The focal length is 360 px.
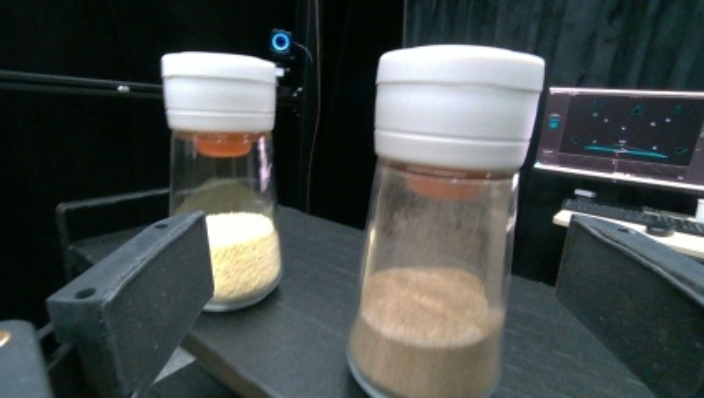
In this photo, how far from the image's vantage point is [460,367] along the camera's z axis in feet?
0.411

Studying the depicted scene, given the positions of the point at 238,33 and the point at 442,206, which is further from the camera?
the point at 238,33

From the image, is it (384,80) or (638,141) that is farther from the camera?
(638,141)

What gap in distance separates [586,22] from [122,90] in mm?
2311

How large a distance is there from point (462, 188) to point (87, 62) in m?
1.032

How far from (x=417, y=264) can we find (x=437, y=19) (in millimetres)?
2826

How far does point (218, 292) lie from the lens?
187 mm

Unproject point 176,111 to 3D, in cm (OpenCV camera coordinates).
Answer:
(-8.2, -4.1, 17.0)

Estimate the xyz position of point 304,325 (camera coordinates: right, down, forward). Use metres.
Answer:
(-0.024, 0.066, 0.188)

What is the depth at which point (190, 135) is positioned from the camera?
173mm

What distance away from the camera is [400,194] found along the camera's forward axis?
0.121 metres

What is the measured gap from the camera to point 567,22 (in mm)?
2066

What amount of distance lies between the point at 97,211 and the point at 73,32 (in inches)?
31.24

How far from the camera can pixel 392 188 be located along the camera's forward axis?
123 mm

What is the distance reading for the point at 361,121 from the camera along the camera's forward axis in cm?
119.3

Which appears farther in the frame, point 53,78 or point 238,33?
point 238,33

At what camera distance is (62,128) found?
0.824m

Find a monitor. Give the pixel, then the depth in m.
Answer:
[631,131], 1.743 m
